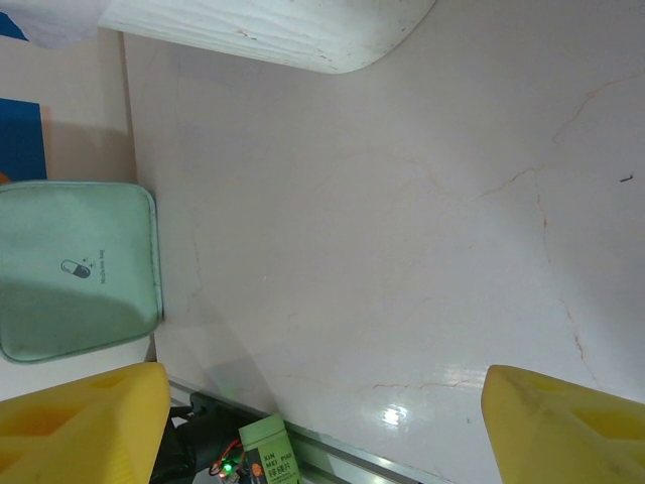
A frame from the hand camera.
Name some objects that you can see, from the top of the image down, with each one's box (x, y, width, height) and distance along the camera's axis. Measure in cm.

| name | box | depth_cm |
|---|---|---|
| white plastic object | [99, 0, 336, 74] | 27.2 |
| blue card | [0, 98, 47, 86] | 66.0 |
| green medicine bag | [0, 182, 162, 181] | 58.1 |

